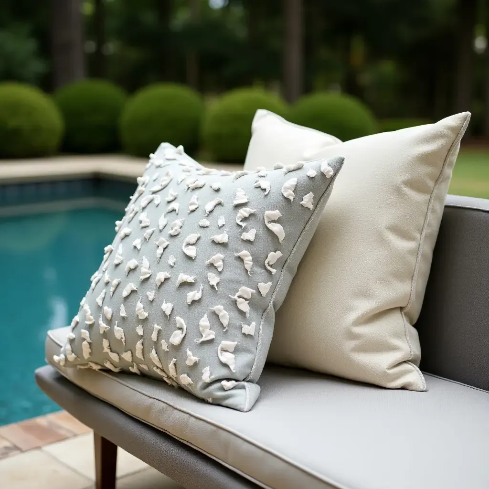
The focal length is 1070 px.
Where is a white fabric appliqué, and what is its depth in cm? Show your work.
Position in the image: (273, 225)
Opposite edges: (268, 210), (282, 242)
Apparent size = sqrt((282 - 268)**2 + (242 - 210)**2) = 35 px
Physical size ~ 6.1 cm
Depth = focal length * physical size / apparent size = 1070 * 6.1 / 35 = 186.5 cm
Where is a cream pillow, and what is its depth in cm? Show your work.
Position in the image: (366, 252)
Opposite edges: (341, 376), (391, 133)
Apparent size = sqrt((391 - 341)**2 + (376 - 133)**2) = 248 px
Physical size ~ 45.7 cm
Depth = focal length * physical size / apparent size = 1070 * 45.7 / 248 = 197.2 cm
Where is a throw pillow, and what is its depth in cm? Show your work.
Position in the image: (200, 275)
Opposite edges: (118, 371), (333, 158)
Apparent size = sqrt((333 - 118)**2 + (371 - 158)**2) = 303 px
Physical size ~ 54.3 cm
Depth = focal length * physical size / apparent size = 1070 * 54.3 / 303 = 191.8 cm
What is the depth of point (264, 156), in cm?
219.5
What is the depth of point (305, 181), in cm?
188.0
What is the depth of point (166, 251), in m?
1.955
